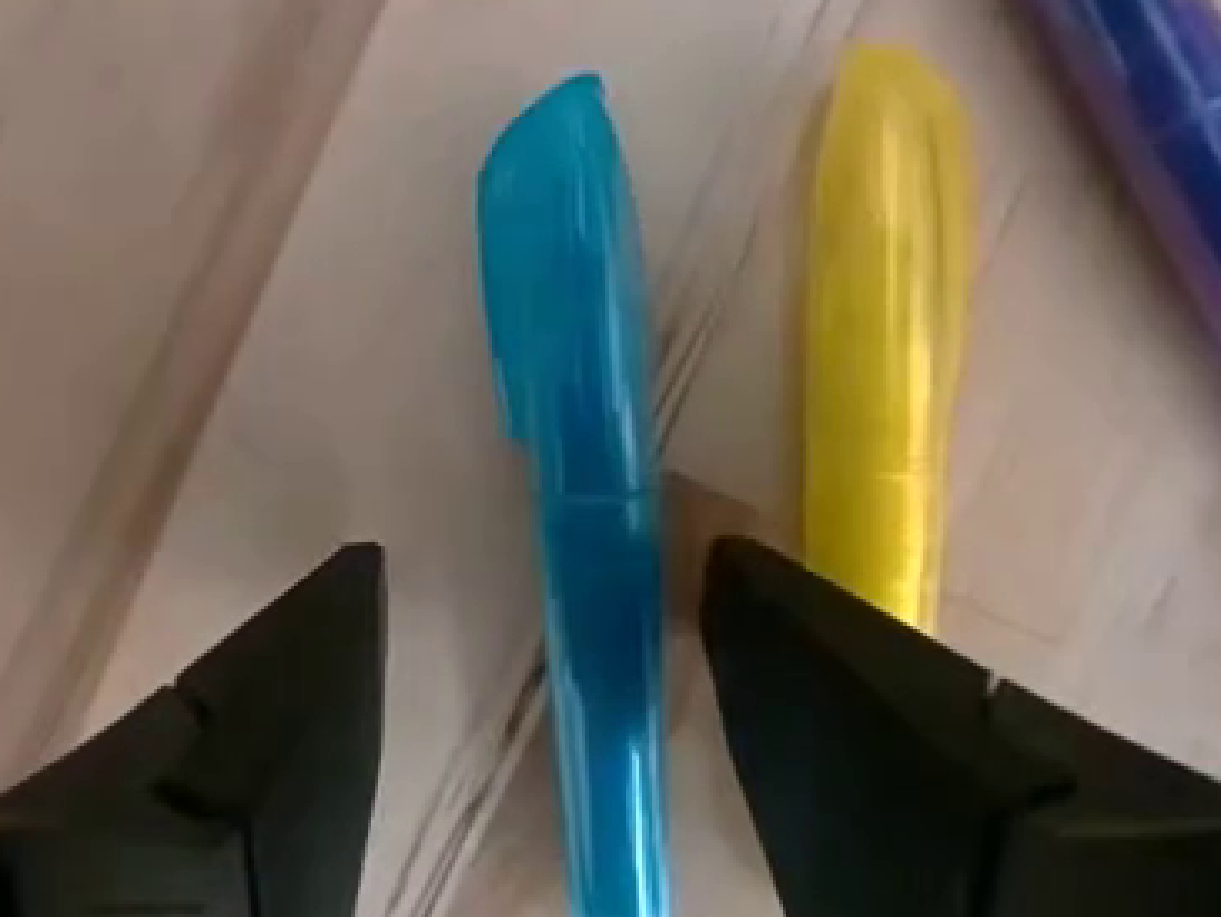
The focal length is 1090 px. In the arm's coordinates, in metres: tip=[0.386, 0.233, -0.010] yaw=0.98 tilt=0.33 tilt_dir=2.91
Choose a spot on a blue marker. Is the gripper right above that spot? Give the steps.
Blue marker: pixel (553, 212)
Where the gripper would land: (556, 584)
Error right in the picture ≈ -0.001 m
Error up in the picture ≈ 0.035 m
Picture right, in the arm's axes = (cos(yaw), sin(yaw)) = (cos(0.98), sin(0.98)) = (0.557, 0.830)
Picture up, in the arm's axes = (-sin(yaw), cos(yaw)) = (-0.830, 0.557)
Move = error right × picture right + error up × picture up = -0.001 × (0.557, 0.830) + 0.035 × (-0.830, 0.557) = (-0.030, 0.019) m
Target = tip + move = (0.386, 0.233) + (-0.030, 0.019) = (0.356, 0.252) m
Length of the move = √((-0.030)² + 0.019²) = 0.036 m
Lined up (within 0.02 m)? 0.036 ≥ 0.02, so no
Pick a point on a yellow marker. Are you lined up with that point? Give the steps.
Yellow marker: pixel (894, 162)
Where the gripper would land: (556, 584)
Error right in the picture ≈ 0.030 m
Error up in the picture ≈ 0.040 m
Picture right, in the arm's axes = (cos(yaw), sin(yaw)) = (cos(0.98), sin(0.98)) = (0.557, 0.830)
Picture up, in the arm's axes = (-sin(yaw), cos(yaw)) = (-0.830, 0.557)
Move = error right × picture right + error up × picture up = 0.030 × (0.557, 0.830) + 0.040 × (-0.830, 0.557) = (-0.016, 0.047) m
Target = tip + move = (0.386, 0.233) + (-0.016, 0.047) = (0.370, 0.280) m
Length of the move = √((-0.016)² + 0.047²) = 0.050 m
Lined up (within 0.02 m)? 0.050 ≥ 0.02, so no
